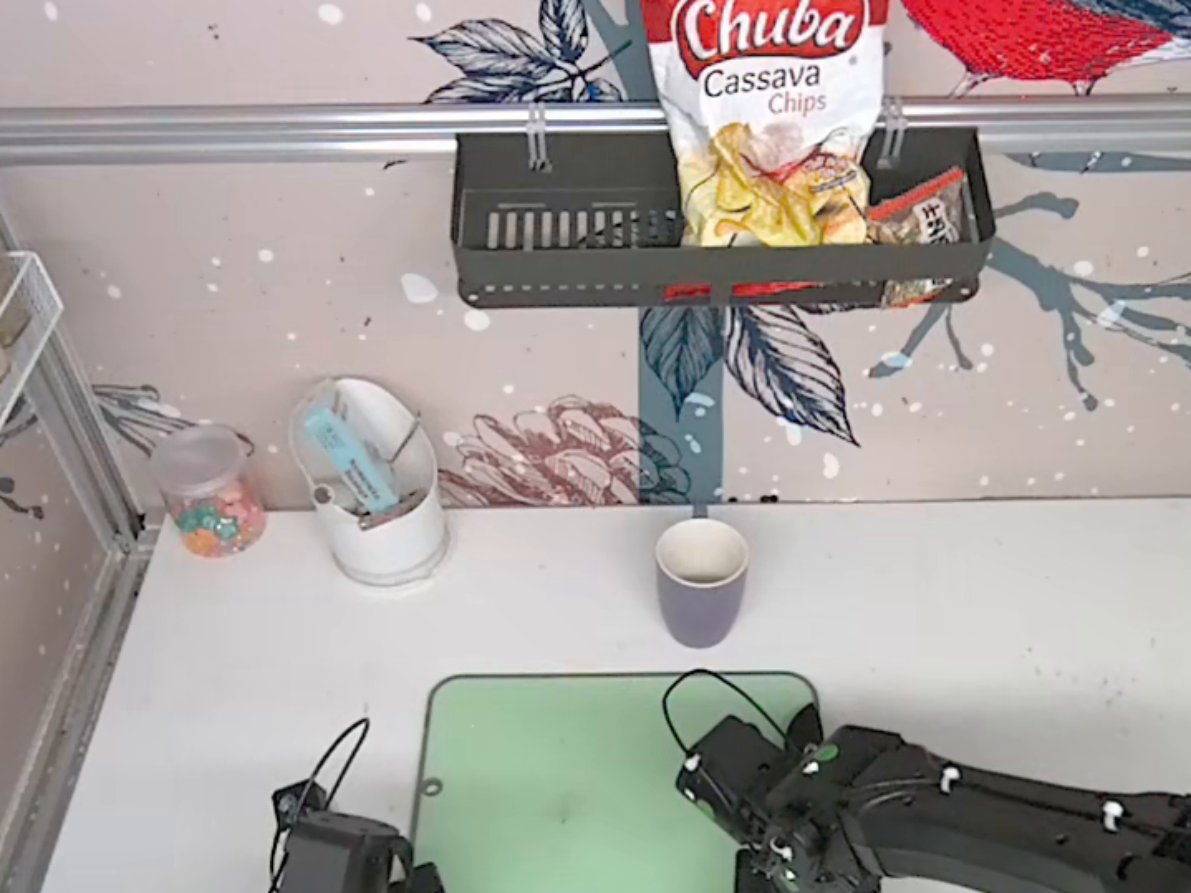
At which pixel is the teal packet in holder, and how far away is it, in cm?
(365, 474), 106.1 cm
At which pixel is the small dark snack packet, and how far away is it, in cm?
(943, 211), 87.6 cm
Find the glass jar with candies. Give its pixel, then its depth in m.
(212, 482), 1.148 m
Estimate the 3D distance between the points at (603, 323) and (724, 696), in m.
0.444
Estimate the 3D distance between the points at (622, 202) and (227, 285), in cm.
37.8
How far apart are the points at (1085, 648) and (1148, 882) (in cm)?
64.2
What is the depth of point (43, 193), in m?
0.990
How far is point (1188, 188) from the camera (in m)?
1.040
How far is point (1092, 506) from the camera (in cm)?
126.3
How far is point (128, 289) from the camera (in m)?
1.082
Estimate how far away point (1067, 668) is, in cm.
109.6
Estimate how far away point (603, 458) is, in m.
1.240
